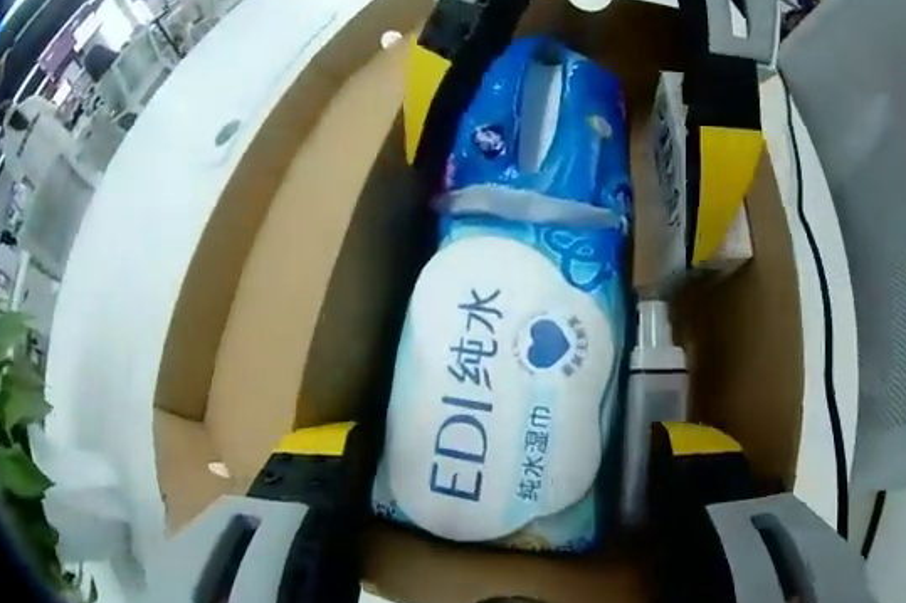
Operator: Which way, left or right, would the small bottle located at 658,395 travel in the picture if someone kicked it straight at the wet wipes pack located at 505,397?
Robot: Left
Operator: Reading the image from left to right, which do you come to first, the wet wipes pack or the small bottle located at 658,395?
Robot: The wet wipes pack
Operator: To move the box located at 313,249 toward the middle of the image, do I slide it left or right?
Robot: Right
